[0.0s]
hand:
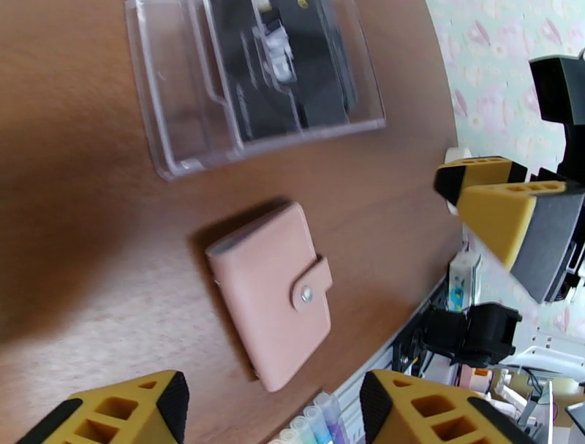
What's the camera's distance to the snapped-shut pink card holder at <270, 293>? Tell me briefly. Maybe 17.7 centimetres.
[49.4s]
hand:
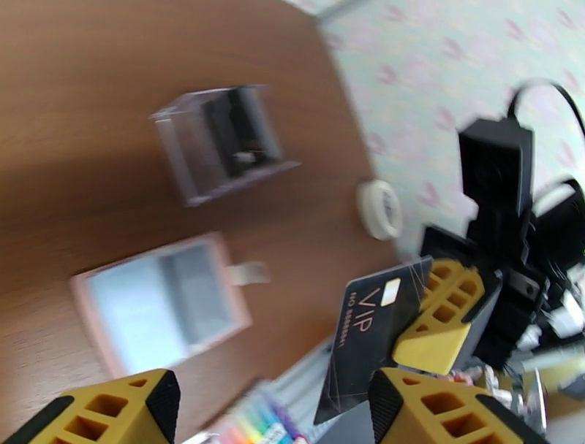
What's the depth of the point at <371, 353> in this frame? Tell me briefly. I'd say 12.2 centimetres.
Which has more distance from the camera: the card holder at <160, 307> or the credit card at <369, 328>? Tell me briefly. The card holder is farther.
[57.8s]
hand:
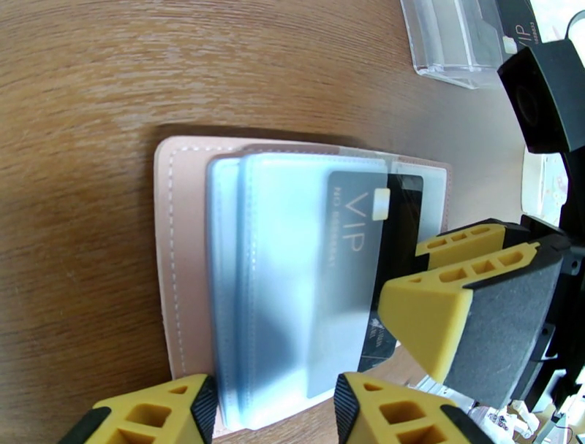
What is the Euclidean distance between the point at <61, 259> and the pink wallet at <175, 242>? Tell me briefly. roughly 3.0 centimetres
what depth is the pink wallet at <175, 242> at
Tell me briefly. Roughly 7.2 centimetres from the viewpoint.
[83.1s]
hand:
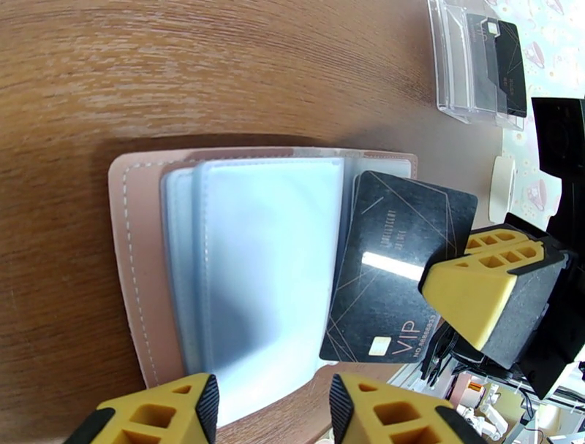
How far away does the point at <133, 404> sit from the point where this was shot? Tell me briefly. 6.3 centimetres or so.
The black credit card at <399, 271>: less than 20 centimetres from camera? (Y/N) Y
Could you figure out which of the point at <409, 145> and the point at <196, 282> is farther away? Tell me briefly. The more distant is the point at <409, 145>.
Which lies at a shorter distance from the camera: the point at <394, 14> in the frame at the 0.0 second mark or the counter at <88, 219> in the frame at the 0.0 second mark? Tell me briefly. That's the counter at <88, 219> in the frame at the 0.0 second mark.
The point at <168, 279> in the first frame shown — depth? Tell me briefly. It's about 14.8 centimetres away.
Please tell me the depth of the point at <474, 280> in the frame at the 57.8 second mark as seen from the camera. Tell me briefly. The depth is 7.8 centimetres.
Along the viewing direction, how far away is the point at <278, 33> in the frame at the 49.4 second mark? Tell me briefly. 49.9 centimetres, roughly.
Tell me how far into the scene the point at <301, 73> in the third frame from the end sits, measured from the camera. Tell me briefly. Around 52.1 centimetres.
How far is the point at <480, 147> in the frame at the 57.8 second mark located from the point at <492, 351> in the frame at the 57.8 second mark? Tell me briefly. Best guess: 18.3 centimetres.
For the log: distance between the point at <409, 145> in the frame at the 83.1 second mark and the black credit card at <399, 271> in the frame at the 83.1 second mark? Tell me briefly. Approximately 8.4 centimetres.
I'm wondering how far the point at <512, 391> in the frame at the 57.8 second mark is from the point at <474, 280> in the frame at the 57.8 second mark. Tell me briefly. Somewhere around 4.6 centimetres.
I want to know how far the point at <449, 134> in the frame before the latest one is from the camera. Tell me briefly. Roughly 15.3 centimetres.
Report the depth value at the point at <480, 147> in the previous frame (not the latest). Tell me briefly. I'd say 19.2 centimetres.
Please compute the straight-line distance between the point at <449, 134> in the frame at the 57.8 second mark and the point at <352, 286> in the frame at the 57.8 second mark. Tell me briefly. I get 11.9 centimetres.
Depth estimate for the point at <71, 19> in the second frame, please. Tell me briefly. About 20.7 centimetres.
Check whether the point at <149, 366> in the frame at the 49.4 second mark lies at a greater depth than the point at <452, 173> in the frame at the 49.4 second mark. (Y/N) N
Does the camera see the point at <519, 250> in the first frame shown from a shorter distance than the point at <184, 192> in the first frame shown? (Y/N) Y
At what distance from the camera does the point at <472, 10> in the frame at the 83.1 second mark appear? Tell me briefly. The point at <472, 10> in the frame at the 83.1 second mark sits about 15.8 centimetres away.
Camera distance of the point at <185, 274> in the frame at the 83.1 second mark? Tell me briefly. 7.8 centimetres.
